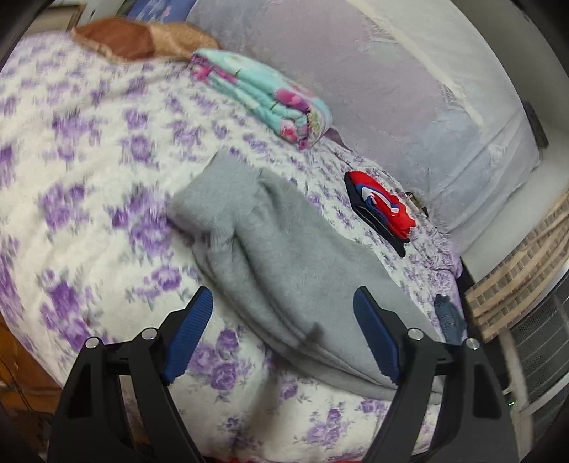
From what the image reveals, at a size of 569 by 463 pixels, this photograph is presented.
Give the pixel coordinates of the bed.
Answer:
(71, 171)

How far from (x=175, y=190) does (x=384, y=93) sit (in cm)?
90.6

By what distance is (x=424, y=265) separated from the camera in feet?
2.389

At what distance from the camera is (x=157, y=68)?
1.028 ft

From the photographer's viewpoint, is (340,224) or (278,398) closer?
(278,398)

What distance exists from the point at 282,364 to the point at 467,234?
127.9 cm

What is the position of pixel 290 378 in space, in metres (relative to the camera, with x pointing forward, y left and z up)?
(0.154, -0.006, -0.120)

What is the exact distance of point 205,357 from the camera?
116 millimetres

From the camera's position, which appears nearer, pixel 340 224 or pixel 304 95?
pixel 340 224

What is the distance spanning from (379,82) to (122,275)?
992mm

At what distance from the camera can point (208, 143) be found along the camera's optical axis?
27.3cm

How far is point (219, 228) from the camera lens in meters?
0.144

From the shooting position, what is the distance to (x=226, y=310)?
0.477ft

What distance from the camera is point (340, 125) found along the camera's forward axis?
82.7 centimetres

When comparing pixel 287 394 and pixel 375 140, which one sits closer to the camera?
pixel 287 394

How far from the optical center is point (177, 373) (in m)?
0.063

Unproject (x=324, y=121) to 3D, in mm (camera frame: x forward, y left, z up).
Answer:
(590, -125, 338)

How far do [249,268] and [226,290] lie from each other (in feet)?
0.073
